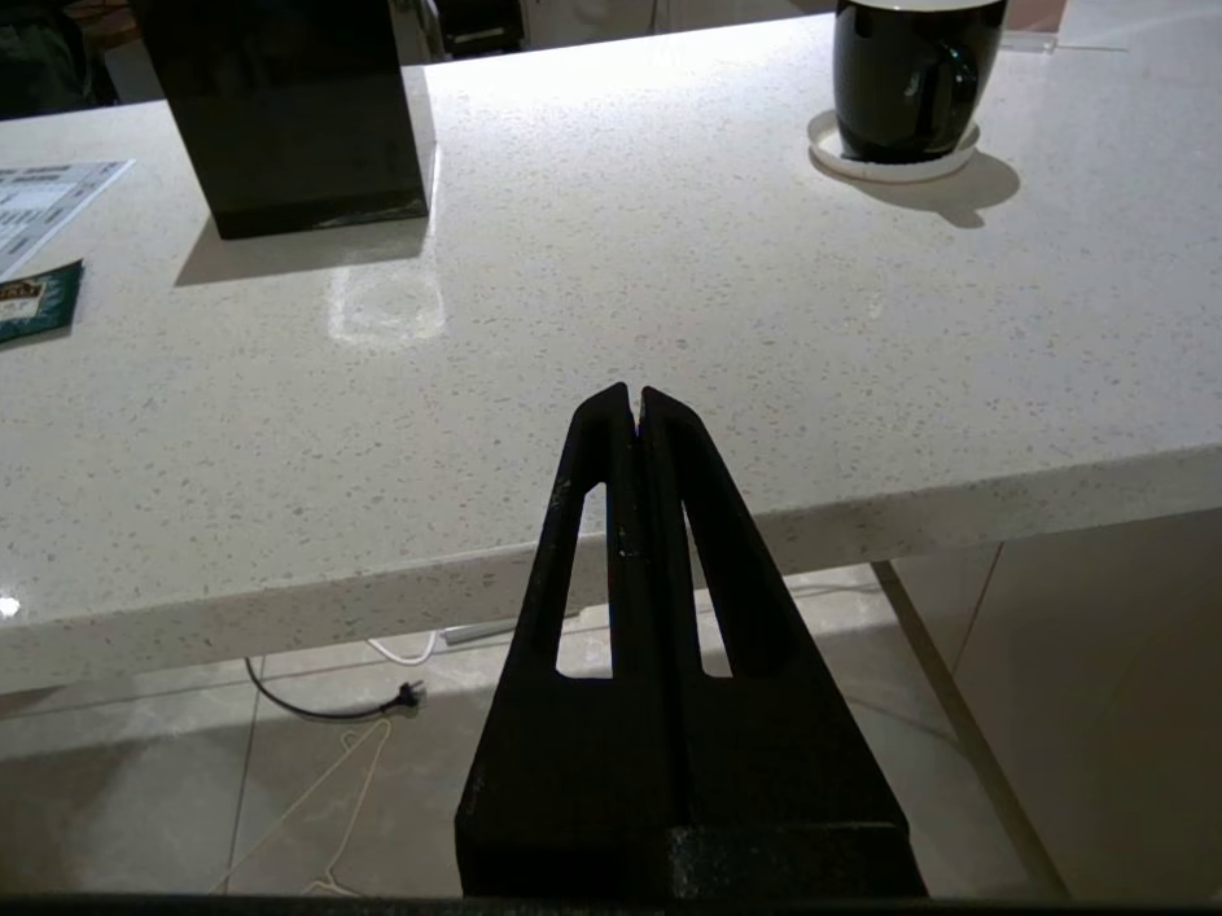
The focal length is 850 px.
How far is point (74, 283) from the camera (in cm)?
50.4
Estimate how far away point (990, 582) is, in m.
0.969
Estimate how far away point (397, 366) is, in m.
0.415
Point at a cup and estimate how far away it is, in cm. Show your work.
Pixel: (920, 30)
Endpoints: (833, 73), (990, 73)
Apparent size = 990 - 833 = 157 px
True size ≈ 8.4 cm
Distance from the camera = focal length * true size / apparent size = 850 * 8.4 / 157 = 45.5 cm
